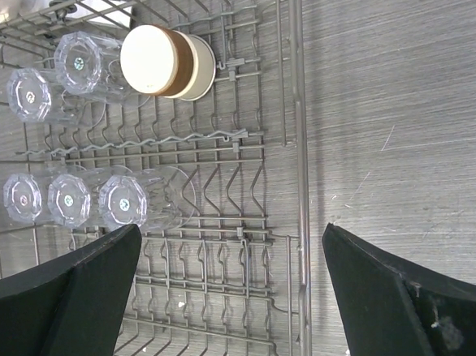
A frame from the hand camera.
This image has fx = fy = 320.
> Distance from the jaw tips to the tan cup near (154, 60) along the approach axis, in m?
About 0.220 m, forward only.
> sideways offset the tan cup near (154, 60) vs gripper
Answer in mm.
Estimate: 78 mm to the left.
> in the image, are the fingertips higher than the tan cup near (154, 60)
No.
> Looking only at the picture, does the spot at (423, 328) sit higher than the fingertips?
No.
